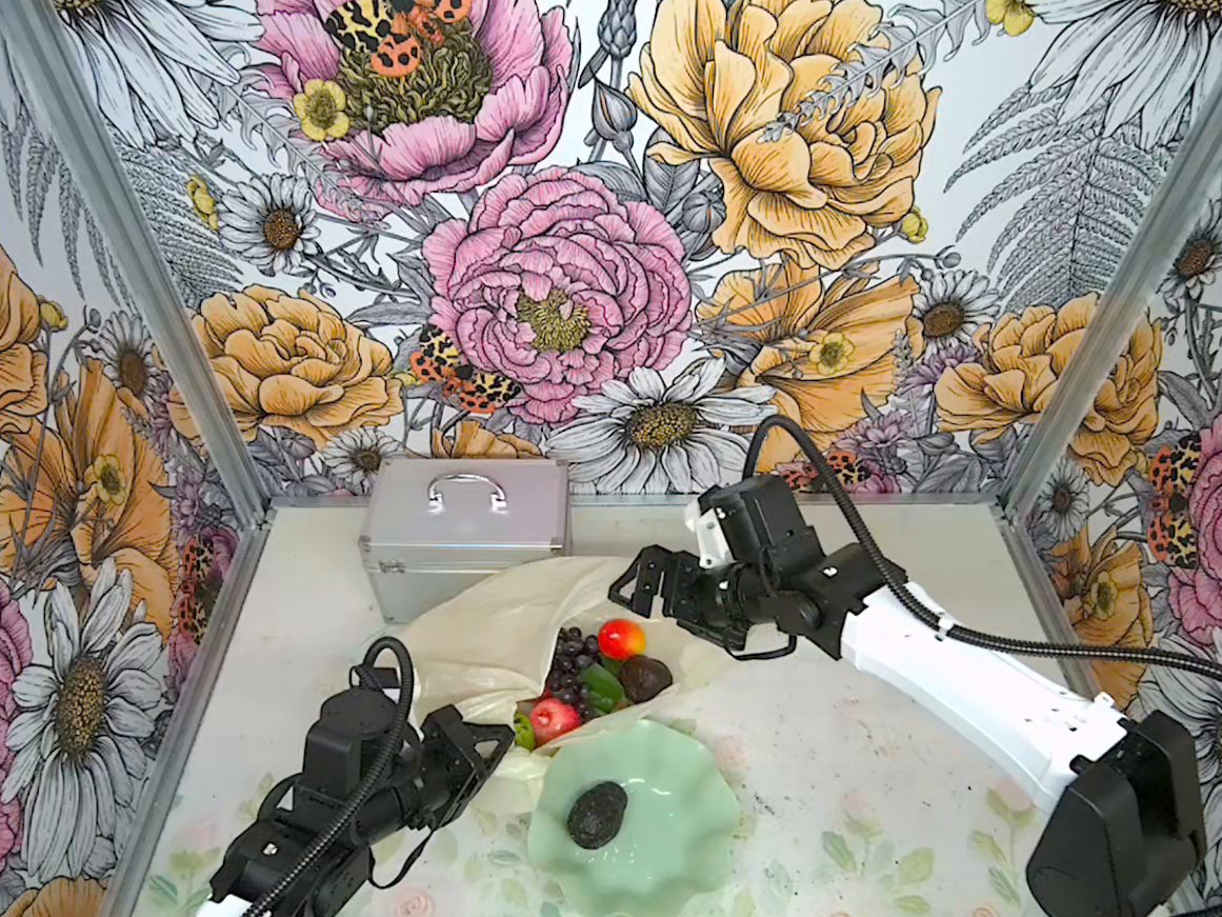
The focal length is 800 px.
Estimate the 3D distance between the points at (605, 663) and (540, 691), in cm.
21.8
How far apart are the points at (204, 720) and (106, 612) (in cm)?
17.8
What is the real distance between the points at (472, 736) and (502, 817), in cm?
21.2
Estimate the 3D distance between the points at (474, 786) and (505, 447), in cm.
63.9
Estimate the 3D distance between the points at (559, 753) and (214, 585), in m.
0.627
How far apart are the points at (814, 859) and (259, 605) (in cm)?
79.6
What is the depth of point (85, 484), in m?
0.880
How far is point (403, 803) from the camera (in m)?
0.639
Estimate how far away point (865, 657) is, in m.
0.591
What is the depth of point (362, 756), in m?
0.581
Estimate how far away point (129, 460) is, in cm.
96.9
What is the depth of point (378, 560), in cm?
99.9
